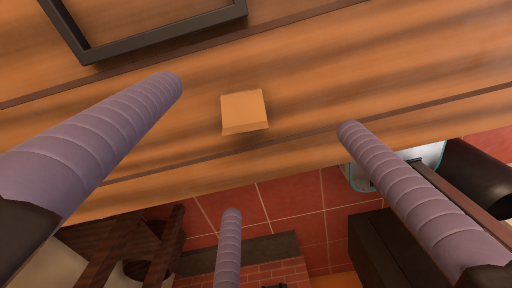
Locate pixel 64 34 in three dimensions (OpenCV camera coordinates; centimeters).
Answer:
(-18.3, -10.5, 18.6)

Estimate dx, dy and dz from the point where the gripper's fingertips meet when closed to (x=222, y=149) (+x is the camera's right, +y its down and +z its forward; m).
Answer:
(-0.045, 0.004, 0.139)

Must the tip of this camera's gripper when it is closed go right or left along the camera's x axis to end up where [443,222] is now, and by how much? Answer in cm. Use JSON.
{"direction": "right", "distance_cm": 6.3}

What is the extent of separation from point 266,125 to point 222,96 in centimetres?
7.0

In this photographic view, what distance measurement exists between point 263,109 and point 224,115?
4.5cm

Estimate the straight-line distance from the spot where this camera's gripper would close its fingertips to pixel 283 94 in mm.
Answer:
126

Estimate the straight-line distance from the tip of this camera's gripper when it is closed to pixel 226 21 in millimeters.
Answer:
132

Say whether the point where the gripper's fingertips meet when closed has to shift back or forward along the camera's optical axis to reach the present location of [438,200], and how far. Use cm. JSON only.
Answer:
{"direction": "back", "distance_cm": 7.4}

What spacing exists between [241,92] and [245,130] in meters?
0.056

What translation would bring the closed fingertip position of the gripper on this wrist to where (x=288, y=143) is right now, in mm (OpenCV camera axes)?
(50, -4, 139)

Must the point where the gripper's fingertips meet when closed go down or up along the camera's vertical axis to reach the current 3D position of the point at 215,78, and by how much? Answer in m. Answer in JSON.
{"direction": "up", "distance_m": 0.080}

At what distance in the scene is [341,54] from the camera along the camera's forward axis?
221 mm

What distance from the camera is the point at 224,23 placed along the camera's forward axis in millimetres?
189

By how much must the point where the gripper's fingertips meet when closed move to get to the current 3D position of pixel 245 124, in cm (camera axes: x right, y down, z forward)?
(-0.8, -2.5, 7.1)

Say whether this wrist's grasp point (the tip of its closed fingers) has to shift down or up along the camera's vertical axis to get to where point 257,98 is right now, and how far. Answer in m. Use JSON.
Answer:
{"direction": "up", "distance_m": 0.056}

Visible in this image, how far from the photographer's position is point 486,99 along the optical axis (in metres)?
0.259

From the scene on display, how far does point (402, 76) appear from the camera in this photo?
23.7 cm

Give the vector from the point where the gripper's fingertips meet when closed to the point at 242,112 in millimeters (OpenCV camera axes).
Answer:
(-12, -39, 78)

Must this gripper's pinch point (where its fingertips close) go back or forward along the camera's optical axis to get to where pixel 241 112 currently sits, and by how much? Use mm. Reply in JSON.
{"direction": "forward", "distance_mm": 78}

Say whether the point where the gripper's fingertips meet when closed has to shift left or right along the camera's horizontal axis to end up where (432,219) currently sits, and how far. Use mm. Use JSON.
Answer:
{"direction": "right", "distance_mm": 61}
